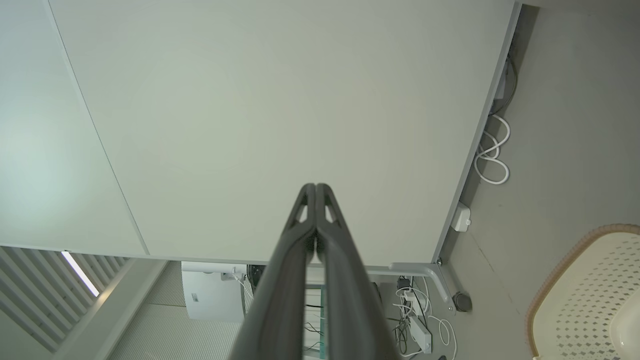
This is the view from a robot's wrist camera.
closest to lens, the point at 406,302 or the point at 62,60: the point at 62,60
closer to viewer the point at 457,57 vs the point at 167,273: the point at 457,57
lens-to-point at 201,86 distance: 66.1 centimeters
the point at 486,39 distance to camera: 58.8 centimeters
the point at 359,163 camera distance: 77.1 centimeters
